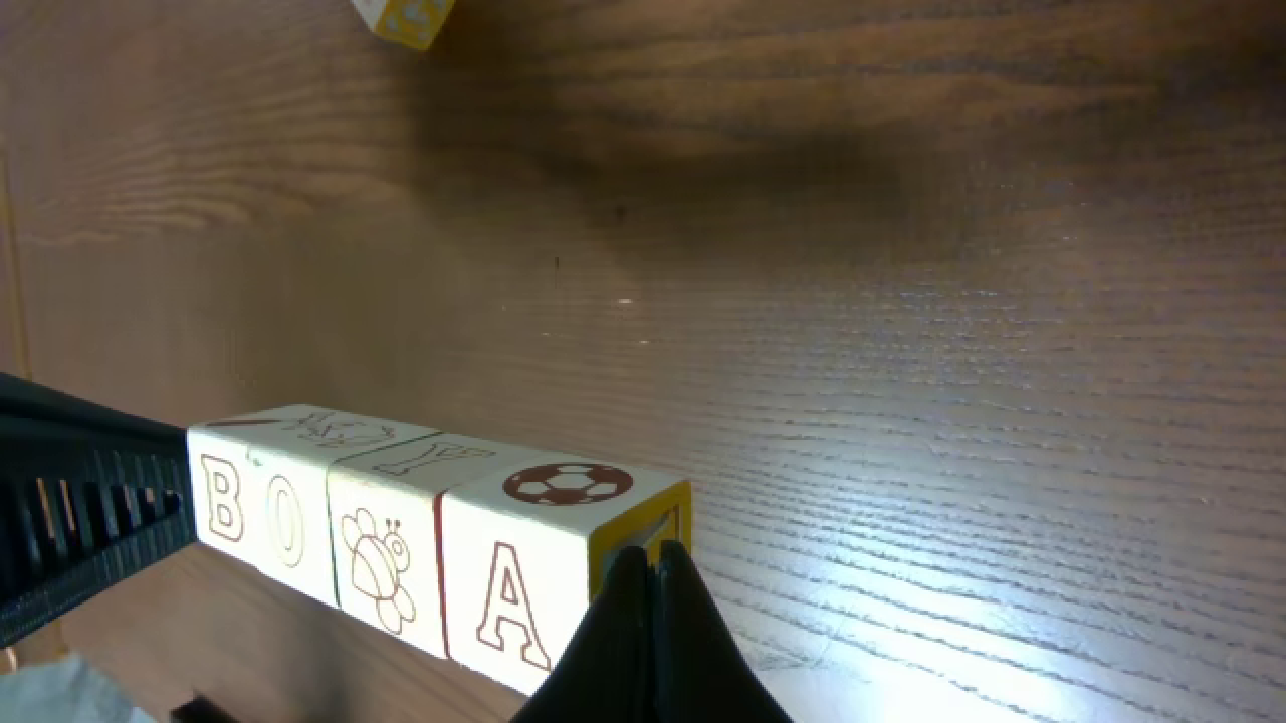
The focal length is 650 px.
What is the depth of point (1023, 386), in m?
0.180
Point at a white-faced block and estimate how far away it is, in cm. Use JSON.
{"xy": [543, 521], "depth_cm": 9.8}
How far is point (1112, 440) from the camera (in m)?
0.170
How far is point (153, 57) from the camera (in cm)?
46.3
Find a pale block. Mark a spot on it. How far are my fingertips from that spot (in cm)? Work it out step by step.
Where the fingertips would meet: pixel (635, 598), depth ≈ 9.5 cm
Pale block: pixel (262, 454), depth ≈ 13.5 cm
Ahead = object depth - fingertip depth = 13.5 - 9.5 = 4.0 cm
Right of the fingertips ≈ -7.8 cm
Down from the fingertips ≈ -1.5 cm
Distance = √(ahead² + right² + down²) = √(4.0² + (-7.8)² + (-1.5)²) = 8.9 cm
